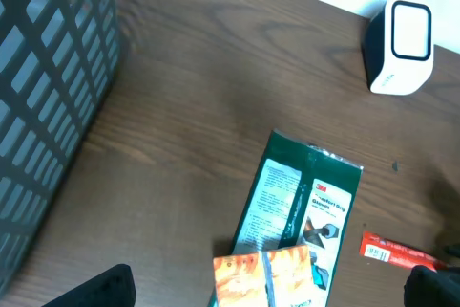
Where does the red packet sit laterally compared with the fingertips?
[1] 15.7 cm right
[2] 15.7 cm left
1
